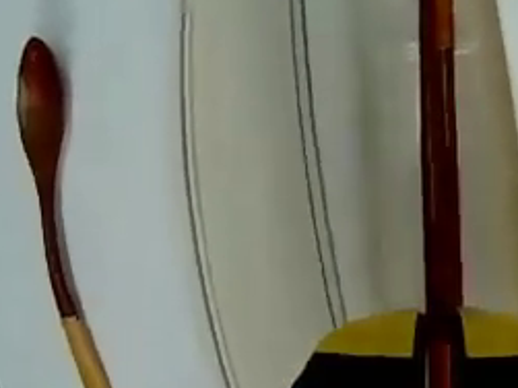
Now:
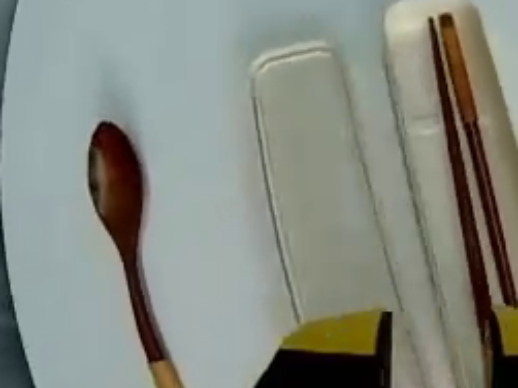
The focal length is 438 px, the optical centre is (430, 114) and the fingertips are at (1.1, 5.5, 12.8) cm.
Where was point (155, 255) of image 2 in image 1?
[71, 195]
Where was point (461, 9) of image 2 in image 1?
out of view
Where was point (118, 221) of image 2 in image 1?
[38, 154]
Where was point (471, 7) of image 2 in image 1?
out of view
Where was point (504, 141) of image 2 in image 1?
[493, 82]
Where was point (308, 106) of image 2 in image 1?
[245, 14]
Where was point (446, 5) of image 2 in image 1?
out of view
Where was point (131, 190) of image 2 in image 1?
[53, 118]
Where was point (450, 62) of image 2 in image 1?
out of view
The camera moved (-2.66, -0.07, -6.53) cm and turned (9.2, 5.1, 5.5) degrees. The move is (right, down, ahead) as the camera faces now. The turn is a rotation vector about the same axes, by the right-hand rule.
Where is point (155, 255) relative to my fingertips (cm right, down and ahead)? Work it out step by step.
In image 1: (71, 195)
Lens distortion: too large to triangulate
Depth by eye ≈ 18.9 cm
Right of the camera ≈ -14.5 cm
Down from the camera ≈ 7.5 cm
Offset = (right, down, depth) − fingertips = (-14.5, 7.5, 18.9) − (1.1, 5.5, 12.8) = (-15.6, 2.0, 6.1) cm
Between the fingers? no
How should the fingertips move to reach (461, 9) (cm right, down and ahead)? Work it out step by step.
In image 1: out of view, so can't triangulate
Depth by eye ≈ 23.0 cm
Right of the camera ≈ 1.7 cm
Down from the camera ≈ -5.7 cm
Offset = (right, down, depth) − fingertips = (1.7, -5.7, 23.0) − (1.1, 5.5, 12.8) = (0.6, -11.2, 10.2) cm
Between the fingers? no
